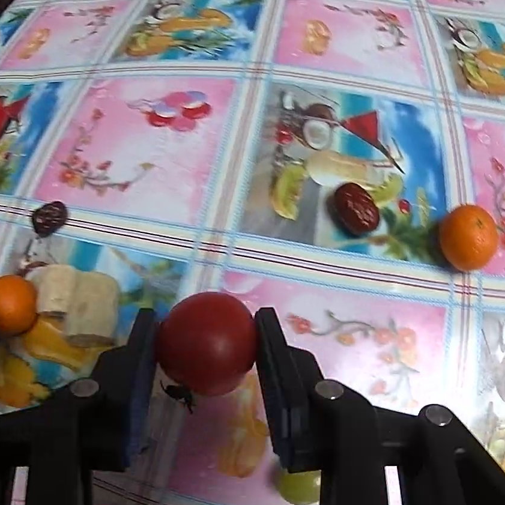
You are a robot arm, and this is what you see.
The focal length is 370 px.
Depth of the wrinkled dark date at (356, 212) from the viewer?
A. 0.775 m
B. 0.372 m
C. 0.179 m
C. 0.179 m
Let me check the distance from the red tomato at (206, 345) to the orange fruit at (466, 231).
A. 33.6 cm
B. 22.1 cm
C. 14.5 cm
C. 14.5 cm
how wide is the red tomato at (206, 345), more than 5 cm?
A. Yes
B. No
B. No
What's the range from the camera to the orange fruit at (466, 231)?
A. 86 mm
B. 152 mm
B. 152 mm
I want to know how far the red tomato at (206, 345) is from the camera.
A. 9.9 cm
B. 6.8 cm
A. 9.9 cm
